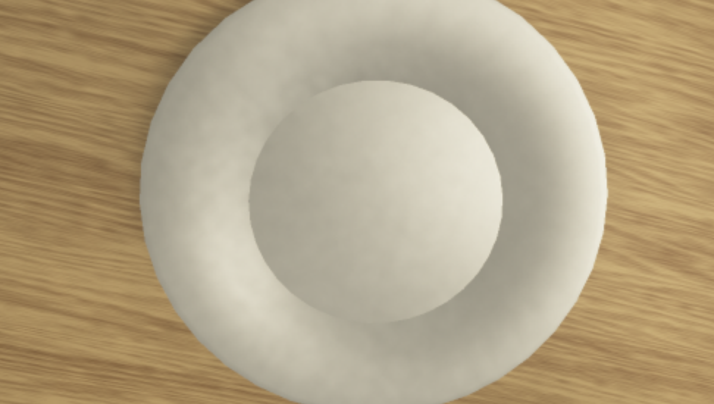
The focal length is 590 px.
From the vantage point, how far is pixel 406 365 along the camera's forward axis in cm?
27.4

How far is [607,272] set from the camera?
27.2cm

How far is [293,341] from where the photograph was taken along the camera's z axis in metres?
0.27

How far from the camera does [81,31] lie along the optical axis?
9.61 inches

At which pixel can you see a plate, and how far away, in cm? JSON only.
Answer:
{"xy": [373, 191], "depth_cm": 25.7}

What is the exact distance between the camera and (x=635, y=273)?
0.891 feet

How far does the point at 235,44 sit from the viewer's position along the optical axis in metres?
0.23

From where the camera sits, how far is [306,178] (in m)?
0.26

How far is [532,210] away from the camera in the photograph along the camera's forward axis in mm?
254
